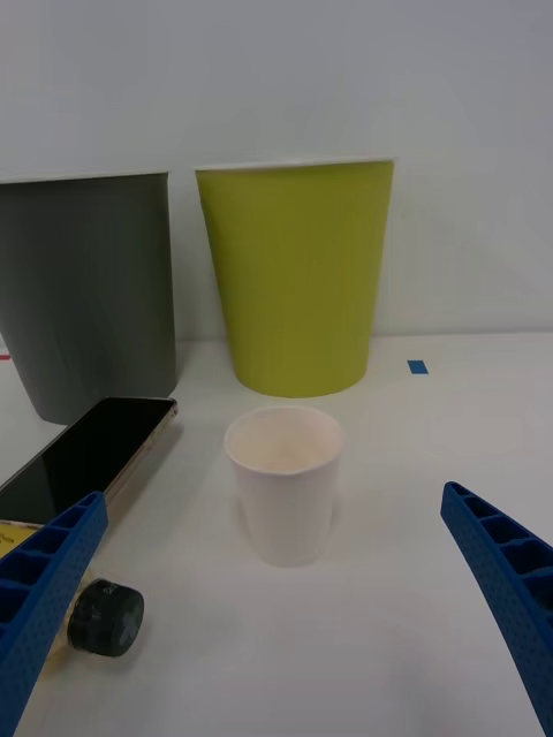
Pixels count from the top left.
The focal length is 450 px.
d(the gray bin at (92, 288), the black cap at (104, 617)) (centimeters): 27
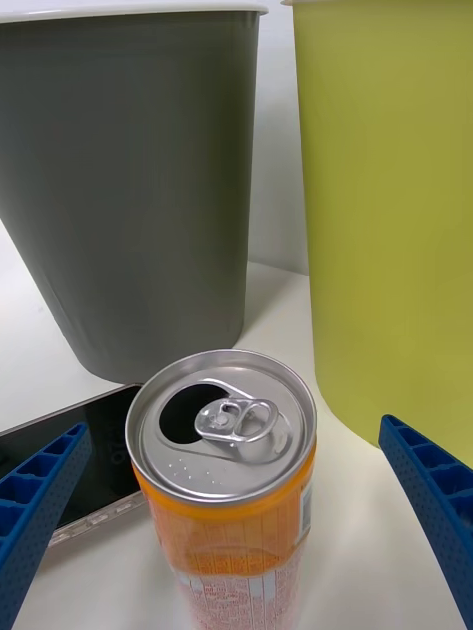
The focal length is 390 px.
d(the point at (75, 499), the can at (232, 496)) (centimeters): 13
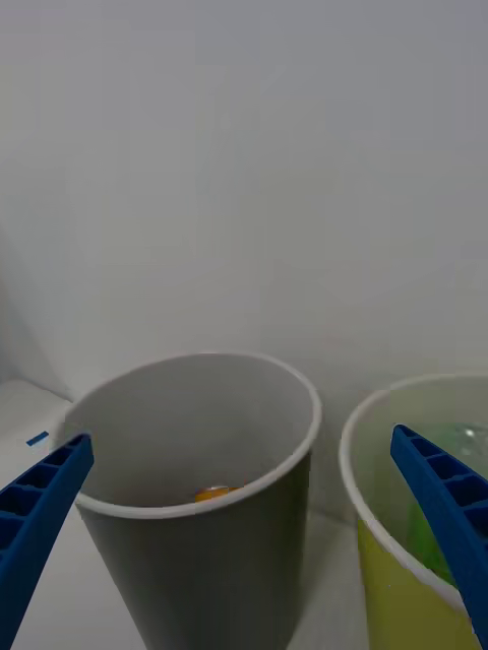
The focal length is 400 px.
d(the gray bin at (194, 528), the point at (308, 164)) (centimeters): 28
